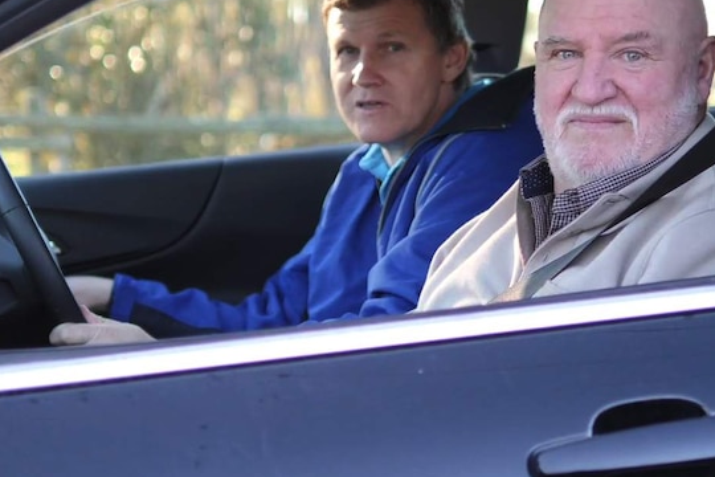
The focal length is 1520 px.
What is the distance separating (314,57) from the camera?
12607 mm

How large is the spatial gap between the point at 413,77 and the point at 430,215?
55 cm

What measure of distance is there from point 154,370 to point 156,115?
1080 cm

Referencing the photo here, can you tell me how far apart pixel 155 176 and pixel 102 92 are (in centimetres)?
830

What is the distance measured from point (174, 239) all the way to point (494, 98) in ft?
3.47

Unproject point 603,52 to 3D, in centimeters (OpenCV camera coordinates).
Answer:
(38, -29, 236)

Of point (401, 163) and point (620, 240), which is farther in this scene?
point (401, 163)

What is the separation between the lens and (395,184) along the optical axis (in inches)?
128

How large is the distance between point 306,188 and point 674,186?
6.30 feet

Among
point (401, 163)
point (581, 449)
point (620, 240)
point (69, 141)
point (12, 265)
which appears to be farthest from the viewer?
point (69, 141)

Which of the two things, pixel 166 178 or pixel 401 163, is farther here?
pixel 166 178

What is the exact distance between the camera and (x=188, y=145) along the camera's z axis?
11968 mm

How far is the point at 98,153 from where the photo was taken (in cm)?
1160

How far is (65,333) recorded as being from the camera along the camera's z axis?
100.0 inches

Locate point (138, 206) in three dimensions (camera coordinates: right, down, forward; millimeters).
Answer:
(-553, -82, 3831)

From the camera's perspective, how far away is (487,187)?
2.96m

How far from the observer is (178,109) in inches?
489

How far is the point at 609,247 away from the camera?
2.01m

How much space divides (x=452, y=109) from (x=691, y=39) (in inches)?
37.8

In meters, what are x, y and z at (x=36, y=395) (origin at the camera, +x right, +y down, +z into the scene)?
(-0.32, 0.15, 1.50)

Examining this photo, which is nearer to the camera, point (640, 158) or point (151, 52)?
point (640, 158)

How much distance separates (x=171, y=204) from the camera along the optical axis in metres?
3.85

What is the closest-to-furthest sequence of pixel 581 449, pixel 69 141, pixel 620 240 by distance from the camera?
pixel 581 449, pixel 620 240, pixel 69 141
